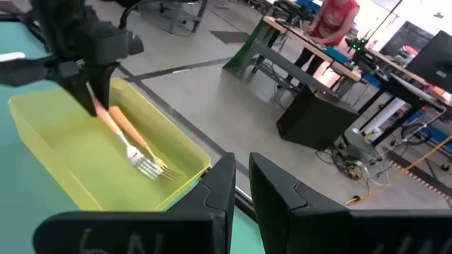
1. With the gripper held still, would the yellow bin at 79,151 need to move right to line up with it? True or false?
true
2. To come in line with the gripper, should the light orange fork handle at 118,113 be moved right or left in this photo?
right
